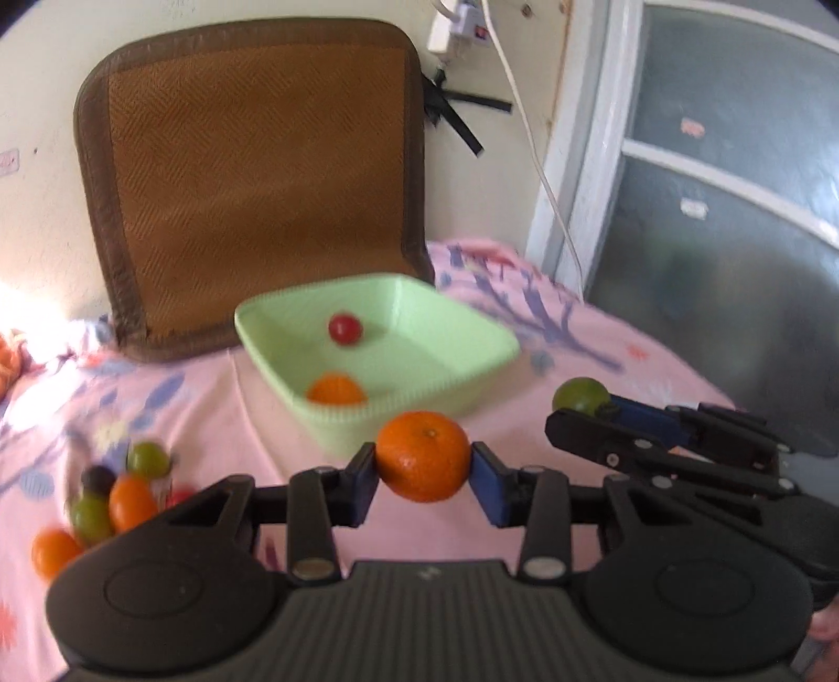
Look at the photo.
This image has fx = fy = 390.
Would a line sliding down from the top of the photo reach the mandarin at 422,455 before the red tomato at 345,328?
no
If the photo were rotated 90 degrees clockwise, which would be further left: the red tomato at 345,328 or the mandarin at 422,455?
the mandarin
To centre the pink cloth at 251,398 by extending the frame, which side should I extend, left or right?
left
